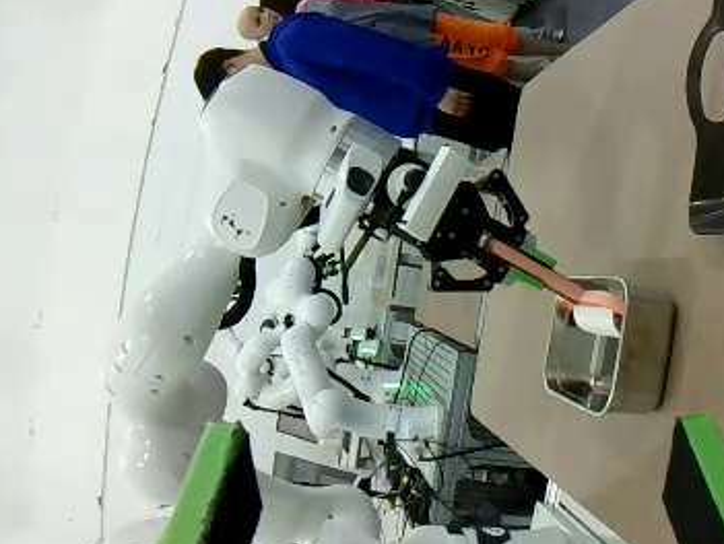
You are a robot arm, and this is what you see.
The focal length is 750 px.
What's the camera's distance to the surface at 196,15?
I'd estimate 469.3 cm.
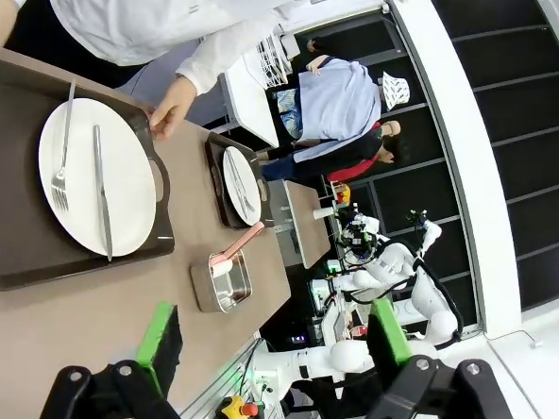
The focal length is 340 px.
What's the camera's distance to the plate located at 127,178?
I'd estimate 54.5 cm.
